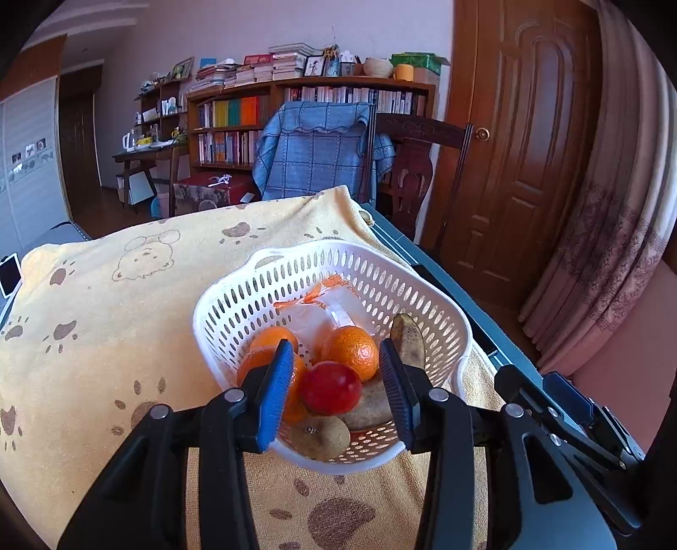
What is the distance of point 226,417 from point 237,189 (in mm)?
1352

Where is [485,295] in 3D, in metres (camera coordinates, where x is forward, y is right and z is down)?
(1.404, 0.911, 0.100)

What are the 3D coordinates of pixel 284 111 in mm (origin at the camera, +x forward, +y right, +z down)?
(1002, -235, -769)

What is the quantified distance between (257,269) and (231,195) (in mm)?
1185

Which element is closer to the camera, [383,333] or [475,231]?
[383,333]

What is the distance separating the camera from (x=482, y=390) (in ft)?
0.655

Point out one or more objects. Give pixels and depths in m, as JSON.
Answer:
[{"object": "tomato", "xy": [331, 387], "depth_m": 0.117}, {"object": "plastic bag", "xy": [322, 315], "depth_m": 0.189}, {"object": "dark-spotted banana", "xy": [408, 345], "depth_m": 0.180}, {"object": "brownish round fruit", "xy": [324, 436], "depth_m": 0.110}, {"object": "white basket", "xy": [440, 313], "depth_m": 0.198}]

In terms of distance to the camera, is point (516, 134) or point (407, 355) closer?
point (407, 355)

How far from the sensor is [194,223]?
1.203 feet

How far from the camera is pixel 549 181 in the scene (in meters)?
0.933

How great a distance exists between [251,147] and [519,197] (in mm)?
1578

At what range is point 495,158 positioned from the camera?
1.030 m

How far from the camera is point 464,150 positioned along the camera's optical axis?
0.805 metres

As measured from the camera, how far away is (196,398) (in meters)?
0.173

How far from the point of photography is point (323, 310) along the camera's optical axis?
0.193 meters

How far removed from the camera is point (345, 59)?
0.926 m

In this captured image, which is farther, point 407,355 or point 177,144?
point 177,144

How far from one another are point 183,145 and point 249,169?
694 millimetres
